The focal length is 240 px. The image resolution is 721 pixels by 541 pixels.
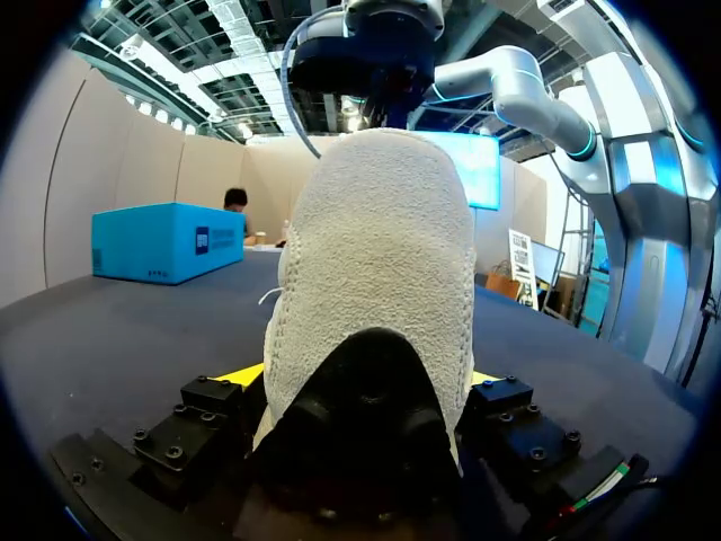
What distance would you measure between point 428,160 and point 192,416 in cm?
11.1

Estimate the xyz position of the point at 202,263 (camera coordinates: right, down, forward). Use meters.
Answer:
(-0.323, -0.027, 0.417)

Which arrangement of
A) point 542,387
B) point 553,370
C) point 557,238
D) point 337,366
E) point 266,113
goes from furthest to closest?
point 266,113
point 557,238
point 553,370
point 542,387
point 337,366

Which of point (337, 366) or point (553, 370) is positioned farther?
point (553, 370)

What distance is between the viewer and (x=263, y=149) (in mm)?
2279

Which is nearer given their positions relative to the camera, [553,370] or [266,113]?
[553,370]

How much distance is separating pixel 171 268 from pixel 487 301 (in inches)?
22.33

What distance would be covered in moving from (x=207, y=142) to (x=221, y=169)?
36.7 centimetres

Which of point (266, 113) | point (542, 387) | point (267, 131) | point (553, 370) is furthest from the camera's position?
point (267, 131)

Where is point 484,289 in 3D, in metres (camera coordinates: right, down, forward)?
(0.298, 0.030, 0.507)

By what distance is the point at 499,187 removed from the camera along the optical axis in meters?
1.608

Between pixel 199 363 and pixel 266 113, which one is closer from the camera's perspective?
pixel 199 363

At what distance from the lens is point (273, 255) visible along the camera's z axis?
2.735 feet

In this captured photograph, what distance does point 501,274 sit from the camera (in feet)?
5.368

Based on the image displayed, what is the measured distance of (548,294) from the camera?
1729 millimetres

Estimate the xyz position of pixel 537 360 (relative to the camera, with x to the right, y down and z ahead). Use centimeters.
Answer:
(17.7, 8.3, 17.5)

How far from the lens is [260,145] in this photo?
89.60 inches

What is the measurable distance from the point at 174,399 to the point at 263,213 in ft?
8.478

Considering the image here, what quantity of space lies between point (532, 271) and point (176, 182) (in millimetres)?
3687

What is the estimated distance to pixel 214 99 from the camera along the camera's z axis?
3.315m

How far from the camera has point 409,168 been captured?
2.62 inches

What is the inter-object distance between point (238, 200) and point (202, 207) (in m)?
1.608

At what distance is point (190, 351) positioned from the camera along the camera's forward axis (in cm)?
15.2
